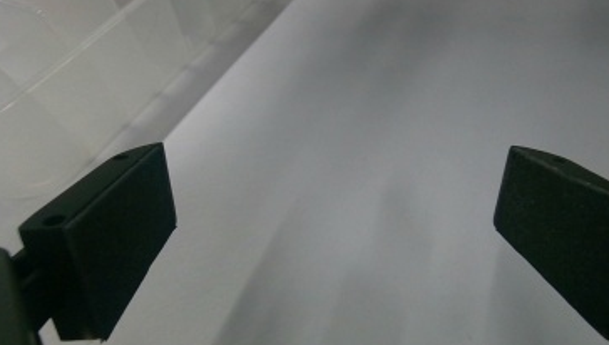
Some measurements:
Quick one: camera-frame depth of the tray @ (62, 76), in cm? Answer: Somewhere near 14.2 cm.
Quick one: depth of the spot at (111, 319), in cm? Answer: Somewhere near 7.1 cm.
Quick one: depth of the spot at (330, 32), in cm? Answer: Somewhere near 22.2 cm.
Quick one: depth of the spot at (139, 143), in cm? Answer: Somewhere near 18.1 cm.
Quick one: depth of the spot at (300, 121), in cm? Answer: Somewhere near 18.1 cm.
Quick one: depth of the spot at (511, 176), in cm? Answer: Somewhere near 8.7 cm.
